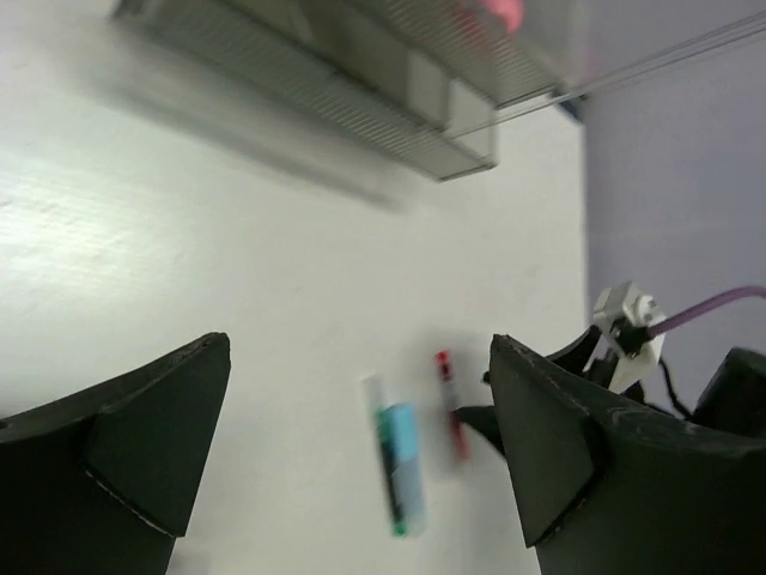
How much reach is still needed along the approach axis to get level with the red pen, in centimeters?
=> ~13.4 cm
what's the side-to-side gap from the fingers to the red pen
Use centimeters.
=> 8.0 cm to the right
